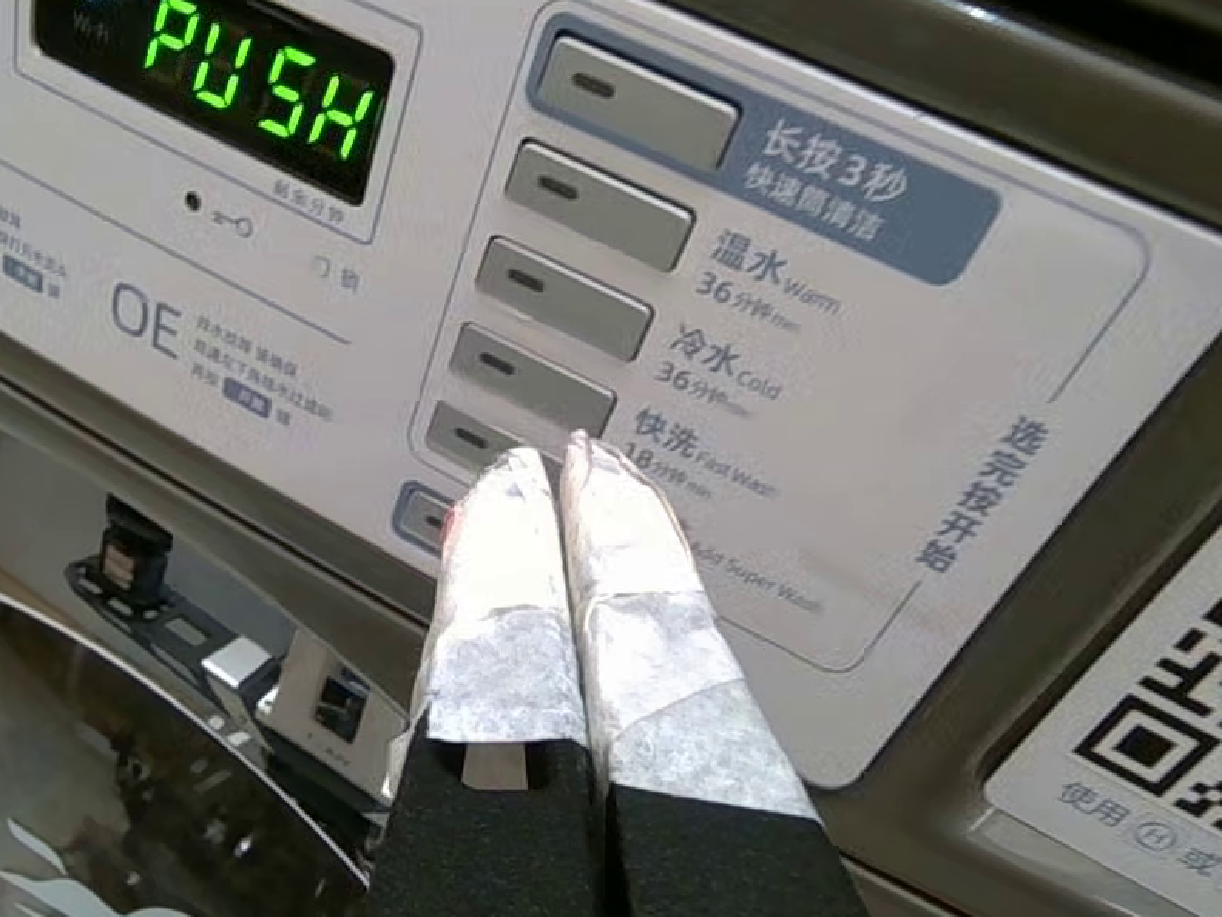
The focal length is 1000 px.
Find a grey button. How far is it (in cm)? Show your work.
Pixel: (630, 101)
Edges: (547, 65), (727, 142)
Size in pixels = √((727 - 547)² + (142 - 65)²) = 196 px
Actual size ≈ 2.9 cm
Distance = focal length × actual size / size in pixels = 1000 × 2.9 / 196 = 14.8 cm
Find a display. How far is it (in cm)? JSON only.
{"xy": [156, 28], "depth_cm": 17.4}
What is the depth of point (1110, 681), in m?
0.15
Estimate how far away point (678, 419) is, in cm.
16.2
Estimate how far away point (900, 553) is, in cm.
15.7
